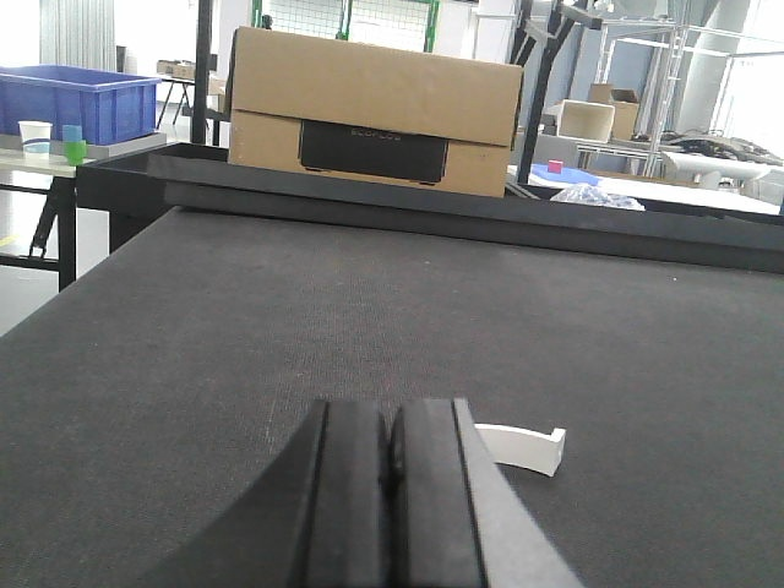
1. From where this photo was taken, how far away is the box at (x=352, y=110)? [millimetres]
969
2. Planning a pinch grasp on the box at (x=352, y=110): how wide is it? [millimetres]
209
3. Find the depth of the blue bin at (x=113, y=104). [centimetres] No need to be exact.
157
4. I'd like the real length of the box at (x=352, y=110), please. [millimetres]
456
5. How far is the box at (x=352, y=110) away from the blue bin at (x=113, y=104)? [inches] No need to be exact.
35
